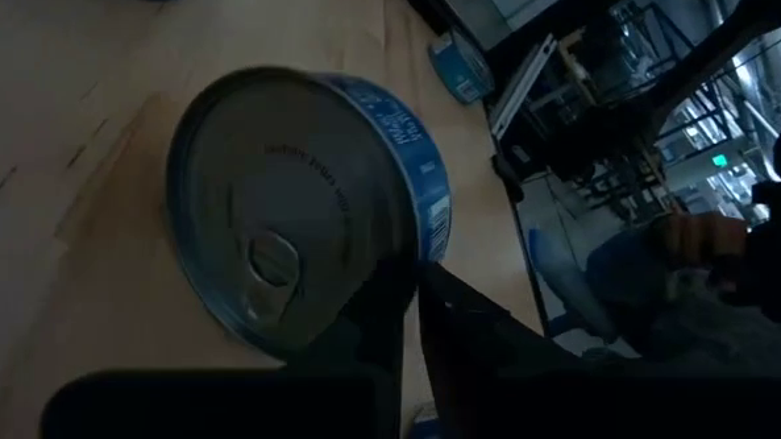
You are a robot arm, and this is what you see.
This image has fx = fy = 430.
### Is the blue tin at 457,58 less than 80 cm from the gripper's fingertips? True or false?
true

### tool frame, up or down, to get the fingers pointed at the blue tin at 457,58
up

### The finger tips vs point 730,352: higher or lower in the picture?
higher

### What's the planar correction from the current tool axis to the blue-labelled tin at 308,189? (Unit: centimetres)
left 2.7 cm and up 2.1 cm

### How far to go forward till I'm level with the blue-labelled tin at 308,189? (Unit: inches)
0.4 in

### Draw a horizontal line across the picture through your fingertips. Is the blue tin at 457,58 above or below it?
above

